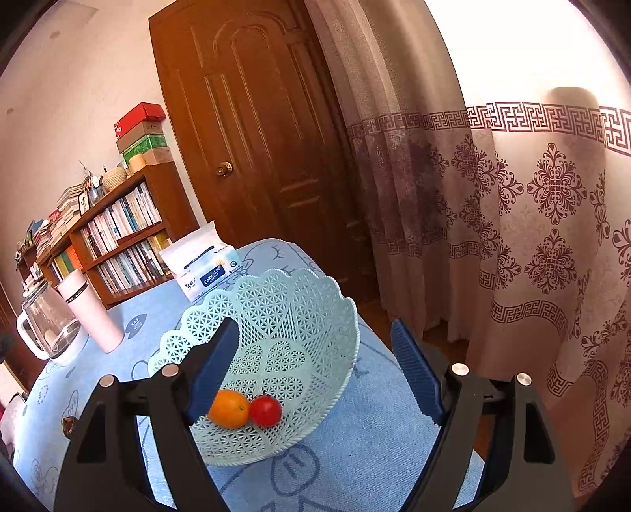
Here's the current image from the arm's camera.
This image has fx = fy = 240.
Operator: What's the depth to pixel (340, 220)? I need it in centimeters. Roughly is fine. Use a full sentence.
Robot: In this image, the depth of pixel (340, 220) is roughly 117cm.
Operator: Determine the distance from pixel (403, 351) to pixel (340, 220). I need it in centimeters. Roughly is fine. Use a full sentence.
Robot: Pixel (403, 351) and pixel (340, 220) are 110cm apart.
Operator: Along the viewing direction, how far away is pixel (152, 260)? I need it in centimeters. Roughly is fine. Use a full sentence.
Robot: Measured from the camera, pixel (152, 260) is 106cm away.
